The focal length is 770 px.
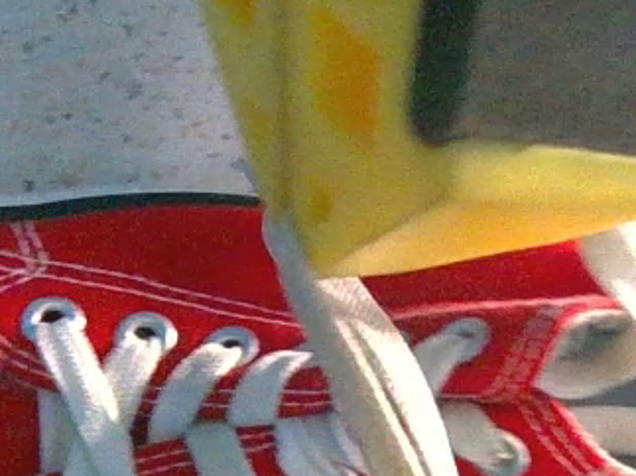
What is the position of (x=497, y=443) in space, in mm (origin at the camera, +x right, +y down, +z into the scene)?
(28, 32, 116)

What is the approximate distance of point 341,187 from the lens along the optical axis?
0.215 ft

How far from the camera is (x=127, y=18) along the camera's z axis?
0.647 ft

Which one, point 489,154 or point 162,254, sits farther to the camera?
point 162,254

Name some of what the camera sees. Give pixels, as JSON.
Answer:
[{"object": "white lace", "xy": [373, 394]}]

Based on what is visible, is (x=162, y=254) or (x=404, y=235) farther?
(x=162, y=254)

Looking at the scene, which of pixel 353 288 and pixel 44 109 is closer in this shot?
pixel 353 288

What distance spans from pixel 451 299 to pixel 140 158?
0.085 m

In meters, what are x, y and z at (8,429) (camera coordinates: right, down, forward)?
(-0.053, 0.034, 0.140)

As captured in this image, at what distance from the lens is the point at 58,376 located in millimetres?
138

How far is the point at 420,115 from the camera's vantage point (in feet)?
0.167

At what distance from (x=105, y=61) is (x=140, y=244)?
0.062 m

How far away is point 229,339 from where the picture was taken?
145 millimetres

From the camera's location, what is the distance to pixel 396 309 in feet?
0.478

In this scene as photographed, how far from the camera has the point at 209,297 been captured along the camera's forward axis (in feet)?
0.492

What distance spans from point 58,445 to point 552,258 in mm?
98

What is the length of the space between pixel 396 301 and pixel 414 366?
0.060 meters

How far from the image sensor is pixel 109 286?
0.490 ft
